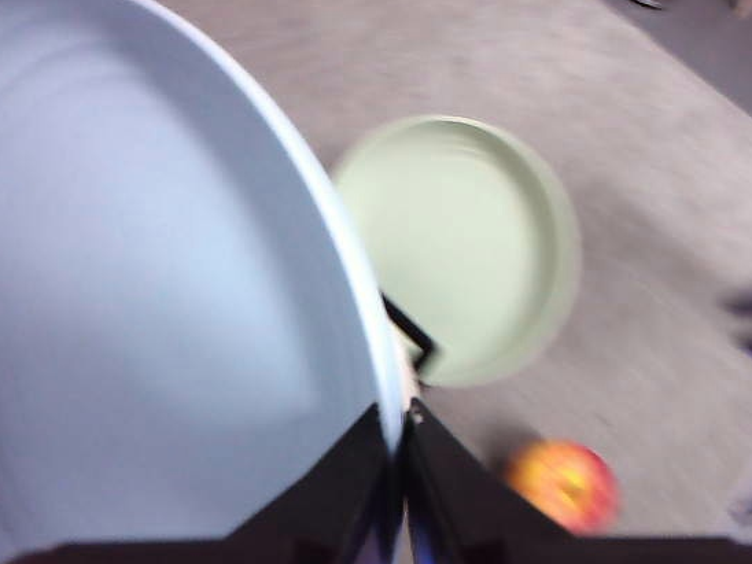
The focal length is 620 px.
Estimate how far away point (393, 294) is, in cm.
46.9
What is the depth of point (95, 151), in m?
0.167
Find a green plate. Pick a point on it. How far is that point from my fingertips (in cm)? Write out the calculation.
Where the fingertips would meet: pixel (397, 418), depth ≈ 13.3 cm
Green plate: pixel (464, 220), depth ≈ 45.6 cm
Ahead = object depth − fingertip depth = 45.6 − 13.3 = 32.3 cm
Right of the fingertips ≈ 4.9 cm
Down from the fingertips ≈ -8.0 cm
Distance = √(ahead² + right² + down²) = √(32.3² + 4.9² + (-8.0)²) = 33.6 cm
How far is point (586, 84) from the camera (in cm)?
75.2
